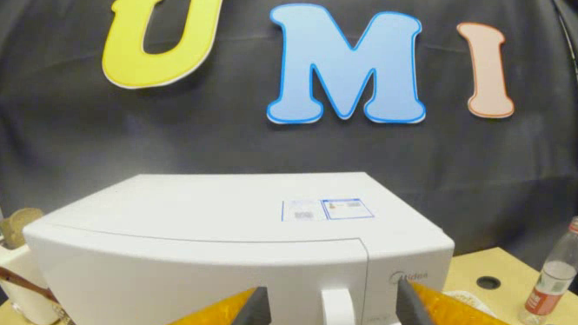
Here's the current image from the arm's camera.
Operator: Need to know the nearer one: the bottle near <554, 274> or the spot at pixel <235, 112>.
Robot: bottle near <554, 274>
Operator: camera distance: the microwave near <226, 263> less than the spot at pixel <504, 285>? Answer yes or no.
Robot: Yes
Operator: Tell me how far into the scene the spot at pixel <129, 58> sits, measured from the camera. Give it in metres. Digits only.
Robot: 0.53
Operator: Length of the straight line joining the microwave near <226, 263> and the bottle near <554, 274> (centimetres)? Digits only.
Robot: 45
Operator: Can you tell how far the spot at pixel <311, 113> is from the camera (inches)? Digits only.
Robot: 23
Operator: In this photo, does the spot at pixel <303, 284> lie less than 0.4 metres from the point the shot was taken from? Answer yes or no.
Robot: Yes
